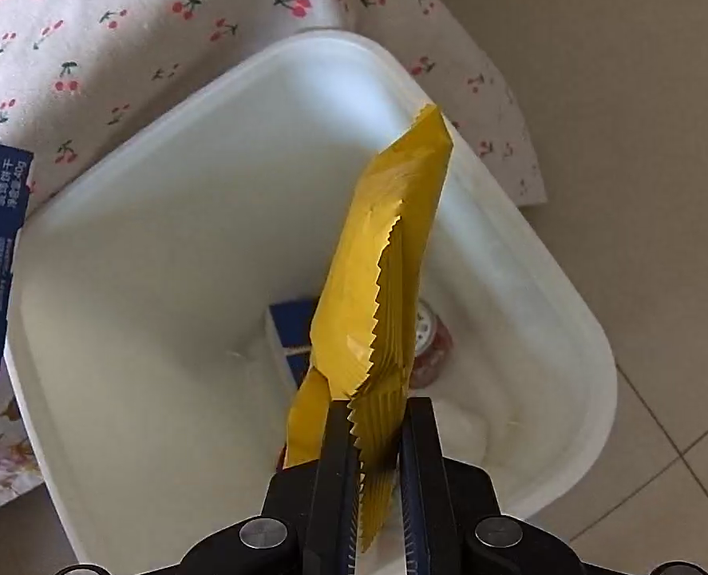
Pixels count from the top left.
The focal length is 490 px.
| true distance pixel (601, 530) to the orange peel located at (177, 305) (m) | Not in this picture |
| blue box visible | Yes |
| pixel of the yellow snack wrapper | (387, 270) |
